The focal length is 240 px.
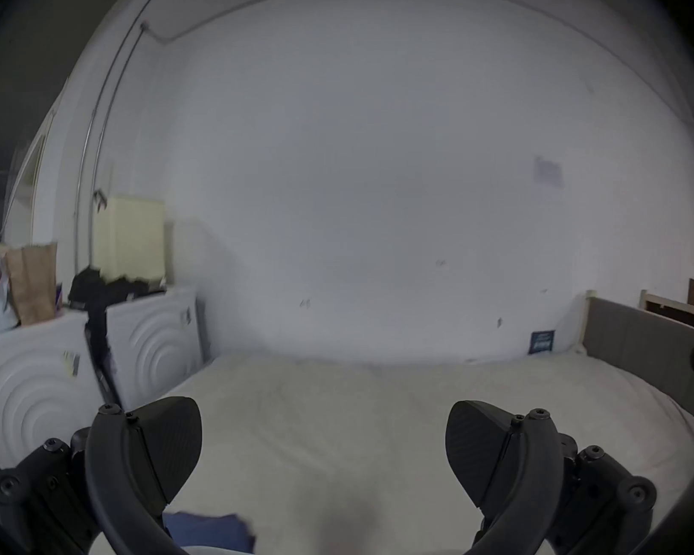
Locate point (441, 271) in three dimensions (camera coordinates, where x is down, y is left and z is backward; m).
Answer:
(-0.028, -0.440, -1.079)

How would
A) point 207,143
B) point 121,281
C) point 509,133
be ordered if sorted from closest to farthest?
point 121,281 < point 509,133 < point 207,143

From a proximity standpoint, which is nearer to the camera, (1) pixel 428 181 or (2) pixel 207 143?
(1) pixel 428 181

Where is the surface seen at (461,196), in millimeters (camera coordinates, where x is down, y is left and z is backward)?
(-380, -543, -1035)

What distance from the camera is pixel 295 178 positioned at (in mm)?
1122

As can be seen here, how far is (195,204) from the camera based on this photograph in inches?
47.59

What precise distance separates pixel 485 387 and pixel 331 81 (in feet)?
5.32

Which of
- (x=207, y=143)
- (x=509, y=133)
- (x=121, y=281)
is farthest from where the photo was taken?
(x=207, y=143)

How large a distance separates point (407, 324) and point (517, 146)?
1.10 m

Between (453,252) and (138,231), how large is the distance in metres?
1.57

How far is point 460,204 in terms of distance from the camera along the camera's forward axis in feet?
3.41

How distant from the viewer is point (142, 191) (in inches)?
49.59

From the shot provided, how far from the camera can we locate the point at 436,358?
1.11 metres

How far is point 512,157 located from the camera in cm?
97.2

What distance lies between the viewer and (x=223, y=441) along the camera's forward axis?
499 millimetres

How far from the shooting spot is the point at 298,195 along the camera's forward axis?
1129mm

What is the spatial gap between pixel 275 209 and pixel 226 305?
597mm

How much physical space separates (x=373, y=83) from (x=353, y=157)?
463 millimetres

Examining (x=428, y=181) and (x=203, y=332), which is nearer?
(x=428, y=181)

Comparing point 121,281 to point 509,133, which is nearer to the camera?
point 121,281

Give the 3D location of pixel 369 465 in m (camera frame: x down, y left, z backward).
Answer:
(0.451, -0.063, -0.471)

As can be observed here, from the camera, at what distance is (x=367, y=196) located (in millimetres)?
1091

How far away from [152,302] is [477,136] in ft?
5.59
